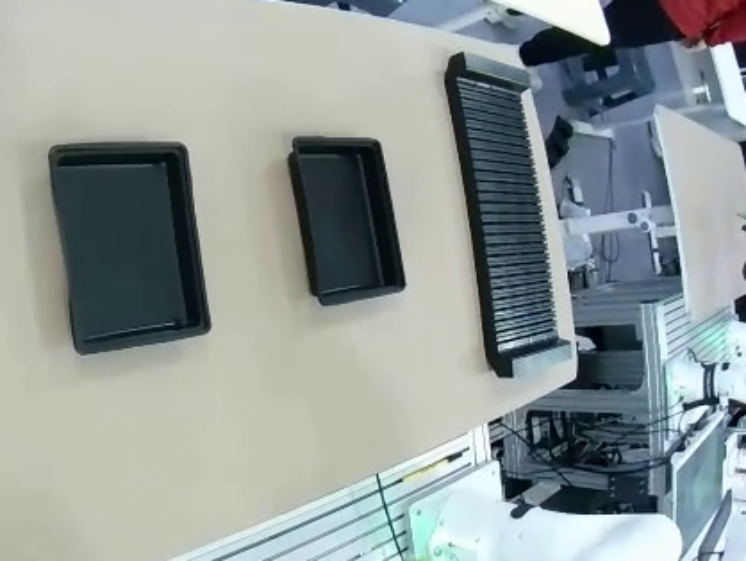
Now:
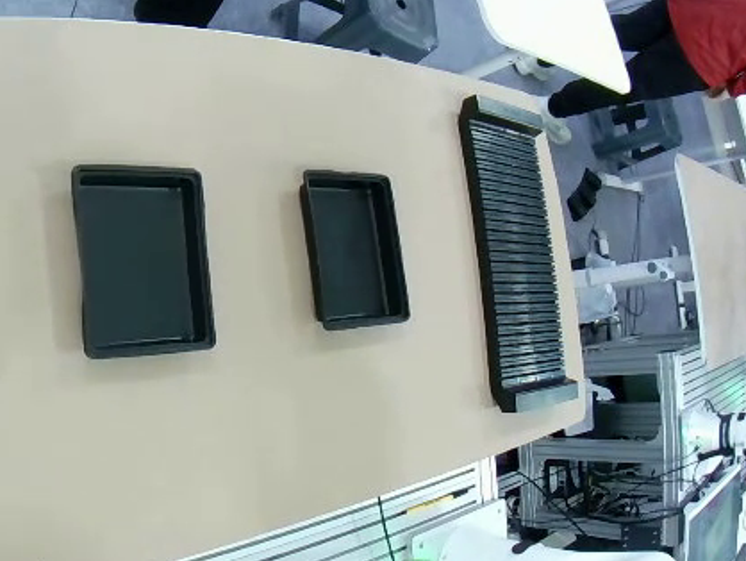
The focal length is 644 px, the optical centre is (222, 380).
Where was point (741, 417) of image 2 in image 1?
[725, 366]
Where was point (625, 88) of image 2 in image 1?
[605, 40]
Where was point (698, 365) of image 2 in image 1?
[679, 315]
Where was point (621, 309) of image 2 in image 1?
[597, 256]
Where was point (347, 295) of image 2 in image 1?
[341, 267]
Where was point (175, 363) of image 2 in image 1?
[169, 351]
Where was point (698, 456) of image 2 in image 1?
[683, 406]
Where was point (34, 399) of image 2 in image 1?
[23, 400]
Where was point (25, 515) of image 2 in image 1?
[23, 523]
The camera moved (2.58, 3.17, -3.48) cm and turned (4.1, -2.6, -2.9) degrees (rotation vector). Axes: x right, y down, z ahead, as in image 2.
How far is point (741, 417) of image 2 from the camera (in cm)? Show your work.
Same point in image 1: (725, 366)
Lens distortion: too large to triangulate
Estimated depth ≈ 148.1 cm
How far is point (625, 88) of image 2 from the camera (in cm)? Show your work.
Same point in image 1: (605, 40)
Lens distortion: too large to triangulate
Estimated depth ≈ 122.4 cm
